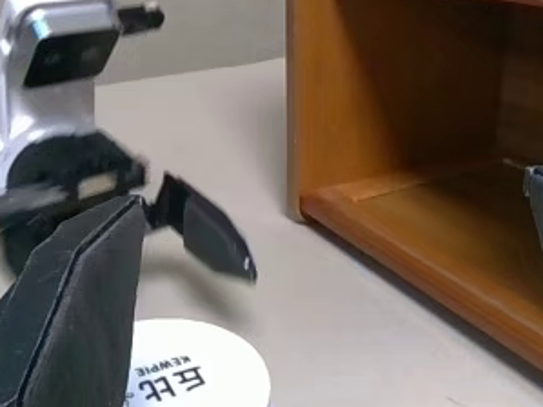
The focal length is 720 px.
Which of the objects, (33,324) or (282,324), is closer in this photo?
(33,324)

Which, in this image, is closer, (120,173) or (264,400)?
(264,400)

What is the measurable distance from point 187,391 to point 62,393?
0.089m

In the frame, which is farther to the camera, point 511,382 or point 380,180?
point 380,180

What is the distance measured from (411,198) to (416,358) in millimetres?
140

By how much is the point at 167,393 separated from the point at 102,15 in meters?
0.186

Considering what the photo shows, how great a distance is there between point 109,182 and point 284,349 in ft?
0.364

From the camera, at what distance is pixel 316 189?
0.435 metres

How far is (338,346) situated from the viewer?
0.322 meters

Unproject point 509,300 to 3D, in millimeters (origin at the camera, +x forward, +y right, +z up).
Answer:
(318, 104, -42)

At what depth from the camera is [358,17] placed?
41.4 centimetres

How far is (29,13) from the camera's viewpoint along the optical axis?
0.281m

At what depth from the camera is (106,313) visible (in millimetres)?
90

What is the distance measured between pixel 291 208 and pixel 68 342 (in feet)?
1.205

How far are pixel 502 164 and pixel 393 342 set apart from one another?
216 mm

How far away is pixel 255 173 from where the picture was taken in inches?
21.02

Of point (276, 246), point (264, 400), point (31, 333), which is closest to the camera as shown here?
point (31, 333)

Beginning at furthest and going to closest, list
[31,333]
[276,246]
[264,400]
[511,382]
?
[276,246] → [511,382] → [264,400] → [31,333]

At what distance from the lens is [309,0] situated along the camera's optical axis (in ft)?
1.295

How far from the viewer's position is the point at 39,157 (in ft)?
1.048

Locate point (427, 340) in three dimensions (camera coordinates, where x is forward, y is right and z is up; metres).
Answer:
(0.333, 0.072, -0.062)

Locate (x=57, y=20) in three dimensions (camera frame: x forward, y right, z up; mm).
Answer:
(282, -86, 74)

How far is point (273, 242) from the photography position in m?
0.420
